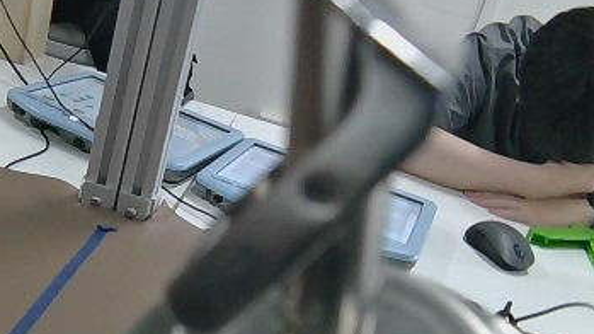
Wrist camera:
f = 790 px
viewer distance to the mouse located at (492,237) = 42.5 inches
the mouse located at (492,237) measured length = 3.6 inches
